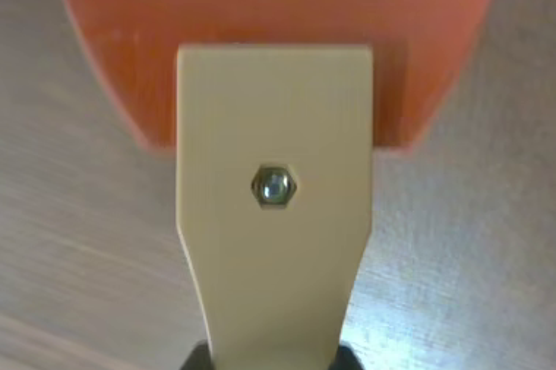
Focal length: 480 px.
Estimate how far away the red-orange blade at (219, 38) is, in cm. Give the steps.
Physical span ≈ 6.7 cm
Opposite edges: (82, 38), (473, 38)
Span in the image = 473 - 82 = 391 px
Distance from the camera = focal length × physical span / span in the image = 480 × 6.7 / 391 = 8.2 cm
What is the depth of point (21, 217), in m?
0.160
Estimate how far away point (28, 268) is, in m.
0.165
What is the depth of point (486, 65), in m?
0.143
